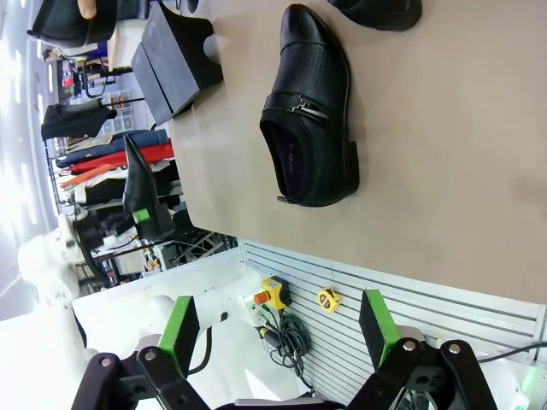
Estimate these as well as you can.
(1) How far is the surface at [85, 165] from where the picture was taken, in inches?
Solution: 64.1 inches.
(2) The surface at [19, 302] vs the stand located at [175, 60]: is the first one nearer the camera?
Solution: Nope.
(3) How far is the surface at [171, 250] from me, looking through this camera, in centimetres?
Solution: 365.2 centimetres.
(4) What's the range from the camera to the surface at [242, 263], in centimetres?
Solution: 117.4 centimetres.
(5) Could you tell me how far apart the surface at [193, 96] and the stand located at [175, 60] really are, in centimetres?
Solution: 9.8 centimetres.
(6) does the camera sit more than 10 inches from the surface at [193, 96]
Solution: Yep.
